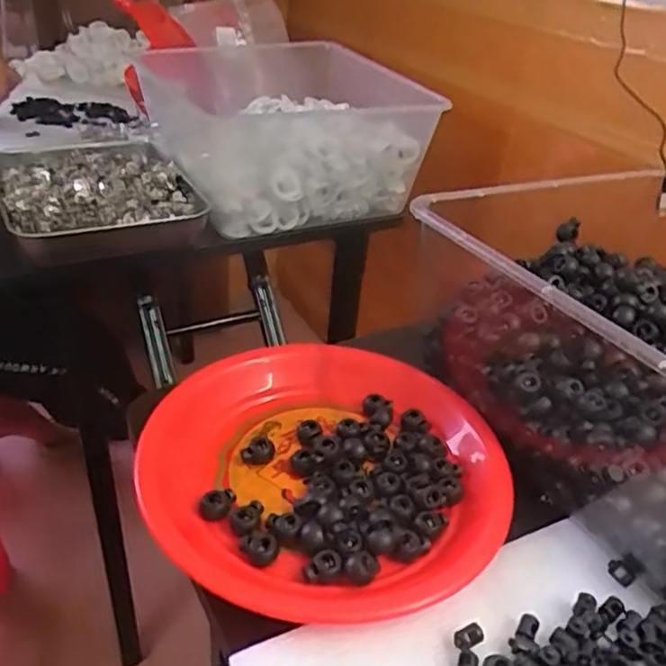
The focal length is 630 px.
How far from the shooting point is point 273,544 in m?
0.361

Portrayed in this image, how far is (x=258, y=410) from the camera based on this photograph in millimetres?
475

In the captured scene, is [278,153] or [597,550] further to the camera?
[278,153]

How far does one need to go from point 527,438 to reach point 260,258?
579 mm

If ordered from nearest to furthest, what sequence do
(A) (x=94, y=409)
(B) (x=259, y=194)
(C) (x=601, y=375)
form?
1. (C) (x=601, y=375)
2. (B) (x=259, y=194)
3. (A) (x=94, y=409)

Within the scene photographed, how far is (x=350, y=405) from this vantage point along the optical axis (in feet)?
1.594

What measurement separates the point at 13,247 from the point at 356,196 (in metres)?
0.376

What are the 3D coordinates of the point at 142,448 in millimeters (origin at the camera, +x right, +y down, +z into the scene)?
(-118, 72, 393)

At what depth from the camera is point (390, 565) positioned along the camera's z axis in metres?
0.364

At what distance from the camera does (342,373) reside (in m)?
0.496

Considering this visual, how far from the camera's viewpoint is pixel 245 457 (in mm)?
419

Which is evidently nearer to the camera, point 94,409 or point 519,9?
point 519,9

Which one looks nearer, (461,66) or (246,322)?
(246,322)

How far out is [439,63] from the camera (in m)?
1.047

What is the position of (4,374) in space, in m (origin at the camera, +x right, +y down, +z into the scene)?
(-0.503, 0.064, 0.969)

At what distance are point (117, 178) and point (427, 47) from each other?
592 mm

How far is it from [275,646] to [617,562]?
20.1cm

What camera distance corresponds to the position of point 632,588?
1.166ft

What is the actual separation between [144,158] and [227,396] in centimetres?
42.9

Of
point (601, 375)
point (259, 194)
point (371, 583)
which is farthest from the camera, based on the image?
point (259, 194)

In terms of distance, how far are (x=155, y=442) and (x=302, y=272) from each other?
180.8 centimetres

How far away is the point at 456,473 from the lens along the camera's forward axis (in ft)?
1.385

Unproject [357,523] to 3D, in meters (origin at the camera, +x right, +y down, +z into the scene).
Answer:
(0.015, 0.114, 0.379)
